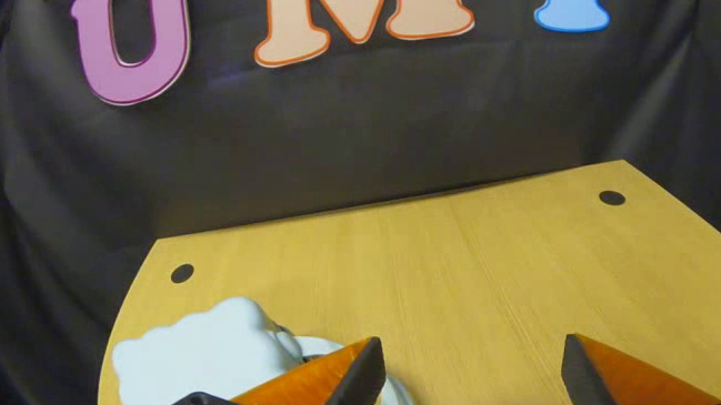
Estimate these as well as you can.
<question>How far is the point at x=437, y=13 away from the point at x=648, y=125? In inches, please. Format: JSON</question>
<answer>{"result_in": 21.8}</answer>
<question>How far does the camera sit from the point at x=638, y=144? In inches, please. Format: JSON</question>
<answer>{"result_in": 23.9}</answer>
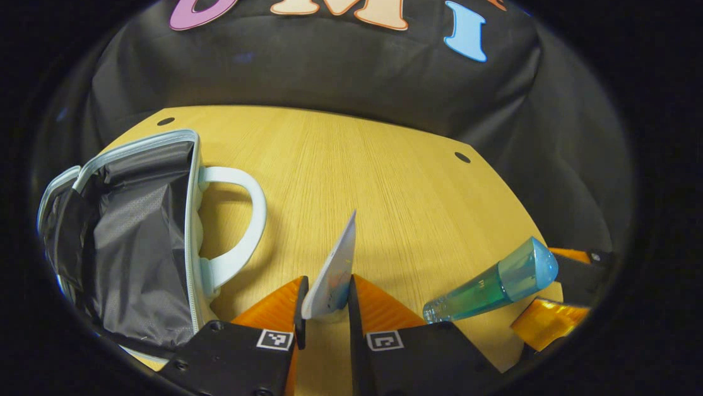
<question>How far is the point at x=464, y=103 away from the point at x=358, y=145? In inches, please. Format: JSON</question>
<answer>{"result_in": 15.7}</answer>
<question>How far does the camera sit from the point at x=439, y=272? In inches, please. Format: JSON</question>
<answer>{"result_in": 8.1}</answer>
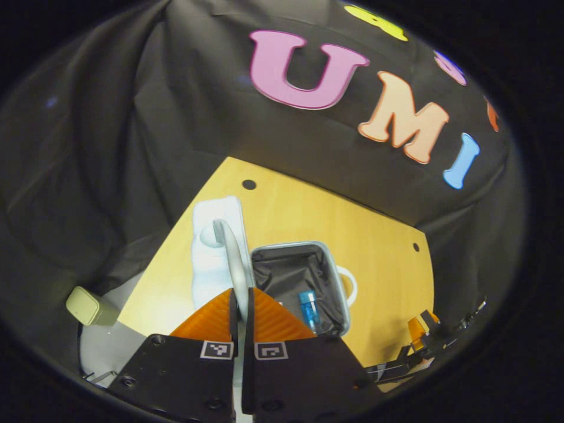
<question>How far is the point at x=231, y=253 away from the point at x=228, y=349? In inches, please. Format: JSON</question>
<answer>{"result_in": 3.5}</answer>
<question>How far does the camera sit from the point at x=302, y=212? In inches, please. Format: JSON</question>
<answer>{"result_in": 25.9}</answer>
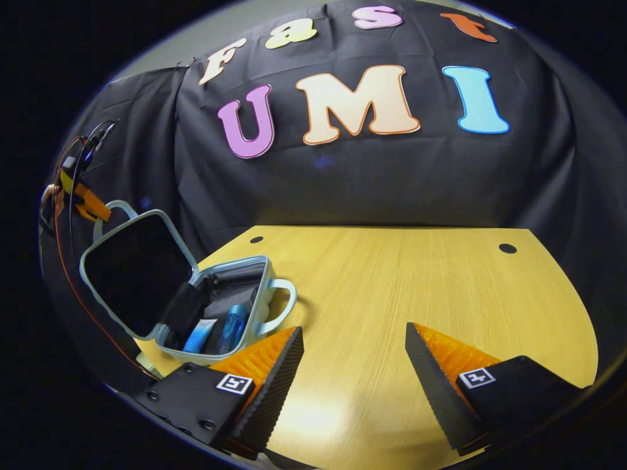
<question>How far is the point at x=270, y=132 away from the point at x=460, y=350? In inches, please. Format: JSON</question>
<answer>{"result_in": 32.2}</answer>
<question>How far does the camera sit from the point at x=395, y=281? In inches, please. Format: JSON</question>
<answer>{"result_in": 16.7}</answer>
